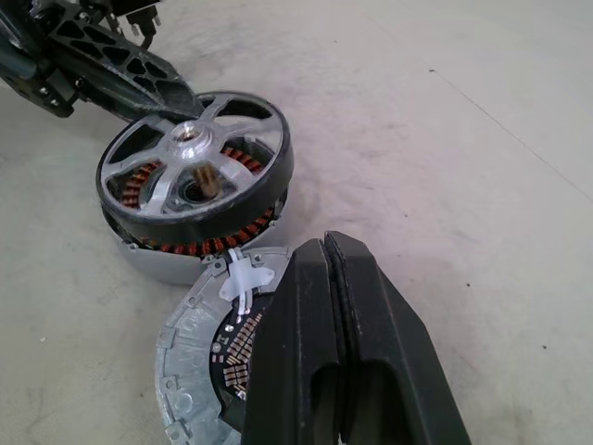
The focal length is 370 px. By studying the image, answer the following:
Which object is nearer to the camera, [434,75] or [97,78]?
[97,78]

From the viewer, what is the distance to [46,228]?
7.00 inches

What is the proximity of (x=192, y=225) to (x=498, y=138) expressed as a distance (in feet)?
0.62

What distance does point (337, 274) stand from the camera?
0.238 ft

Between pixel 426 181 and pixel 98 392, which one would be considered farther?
pixel 426 181

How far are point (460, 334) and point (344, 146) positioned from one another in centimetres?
11.8

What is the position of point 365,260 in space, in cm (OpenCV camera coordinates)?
(1.5, 0.8, 7.7)

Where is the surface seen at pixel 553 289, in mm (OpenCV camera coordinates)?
(112, 29, 155)

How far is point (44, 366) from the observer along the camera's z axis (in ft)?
0.46

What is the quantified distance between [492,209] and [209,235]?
14.3 centimetres

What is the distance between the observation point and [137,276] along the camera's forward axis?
0.530 ft

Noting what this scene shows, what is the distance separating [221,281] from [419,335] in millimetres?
79

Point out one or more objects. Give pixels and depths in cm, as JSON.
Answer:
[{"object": "motor housing", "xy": [177, 243], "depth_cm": 13.0}, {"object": "rotor", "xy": [199, 362], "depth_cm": 11.4}]

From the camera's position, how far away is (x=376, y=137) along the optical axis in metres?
0.22

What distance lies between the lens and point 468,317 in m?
0.15

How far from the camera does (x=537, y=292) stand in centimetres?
15.5

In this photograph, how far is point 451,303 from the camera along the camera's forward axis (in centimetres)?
15.1

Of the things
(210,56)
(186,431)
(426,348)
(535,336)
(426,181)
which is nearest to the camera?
(426,348)
